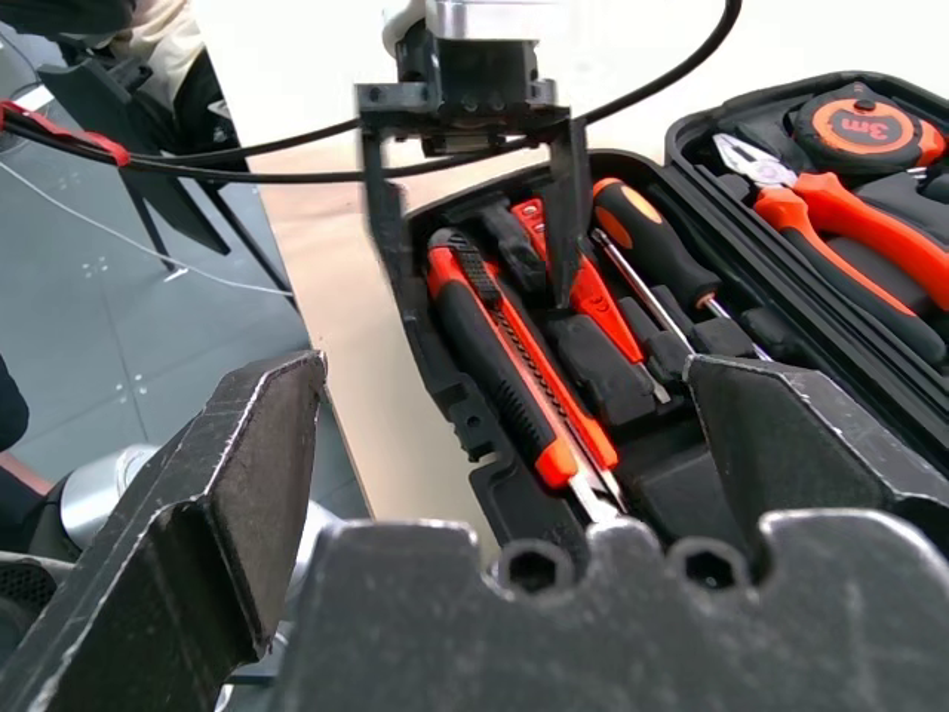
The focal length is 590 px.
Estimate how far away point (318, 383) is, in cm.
10.4
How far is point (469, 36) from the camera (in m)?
0.188
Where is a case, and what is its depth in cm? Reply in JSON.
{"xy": [808, 327], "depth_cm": 21.9}
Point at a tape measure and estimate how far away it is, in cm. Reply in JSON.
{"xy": [851, 129], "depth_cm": 28.2}
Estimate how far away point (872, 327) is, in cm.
21.3
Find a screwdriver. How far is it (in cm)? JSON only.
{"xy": [627, 215], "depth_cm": 26.4}
